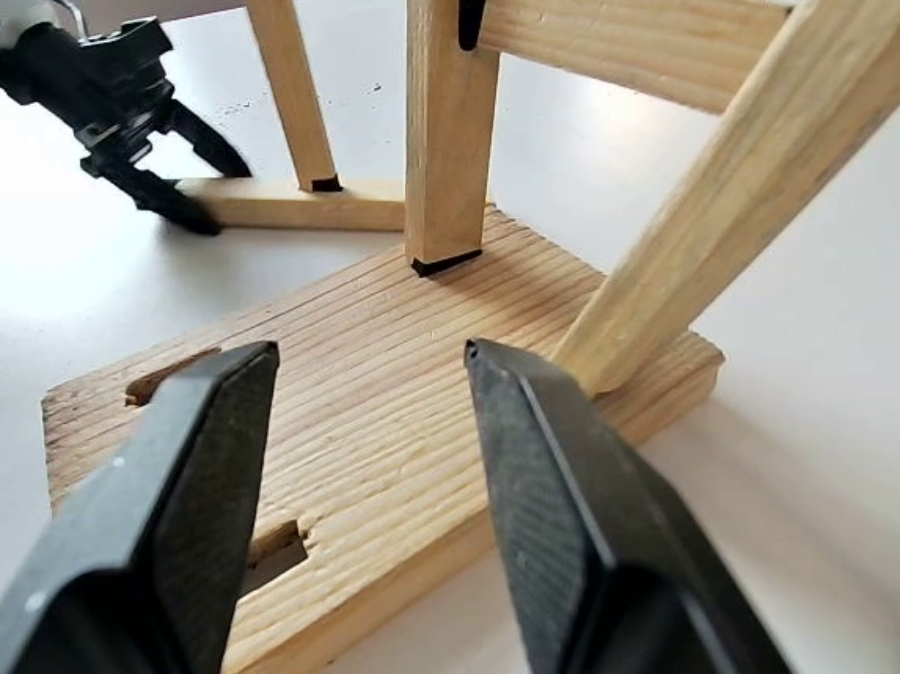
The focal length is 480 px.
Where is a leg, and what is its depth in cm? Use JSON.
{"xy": [817, 93], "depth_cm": 8.8}
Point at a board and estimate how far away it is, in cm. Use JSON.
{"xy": [374, 501], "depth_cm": 14.8}
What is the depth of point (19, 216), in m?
0.357
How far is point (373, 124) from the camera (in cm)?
40.9
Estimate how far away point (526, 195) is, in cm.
31.1
